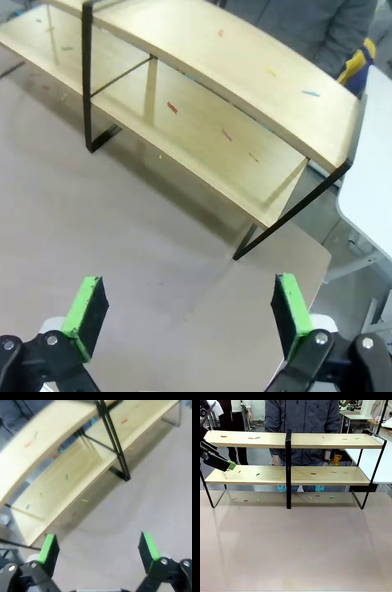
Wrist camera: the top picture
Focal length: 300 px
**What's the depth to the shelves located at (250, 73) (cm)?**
Around 36 cm

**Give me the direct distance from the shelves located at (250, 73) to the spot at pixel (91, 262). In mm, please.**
Around 426 mm

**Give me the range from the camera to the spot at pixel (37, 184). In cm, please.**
Around 57 cm

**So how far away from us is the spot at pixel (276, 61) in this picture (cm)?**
Around 40 cm

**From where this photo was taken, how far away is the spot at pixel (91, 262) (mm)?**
Around 525 mm

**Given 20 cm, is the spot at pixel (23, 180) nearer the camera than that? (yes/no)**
No

